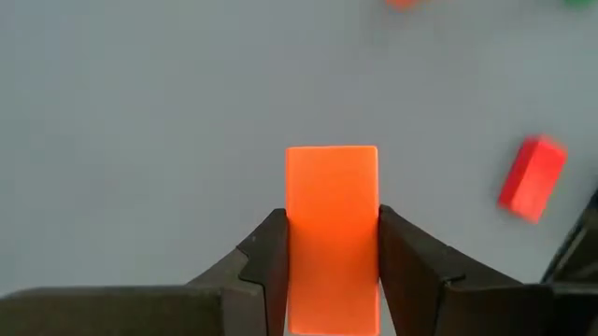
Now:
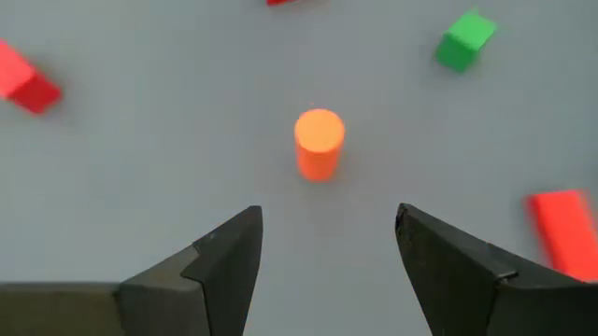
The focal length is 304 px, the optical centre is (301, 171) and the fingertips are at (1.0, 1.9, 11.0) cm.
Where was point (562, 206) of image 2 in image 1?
[546, 160]
